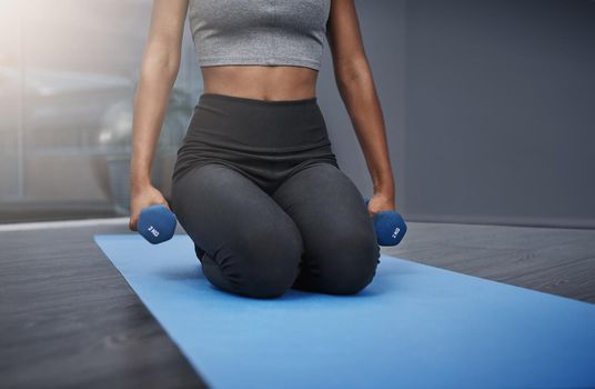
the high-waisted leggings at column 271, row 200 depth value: 5.6 feet.
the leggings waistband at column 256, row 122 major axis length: 0.9 feet.
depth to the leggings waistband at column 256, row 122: 5.8 feet.
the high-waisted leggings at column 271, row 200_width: 1.1 feet.
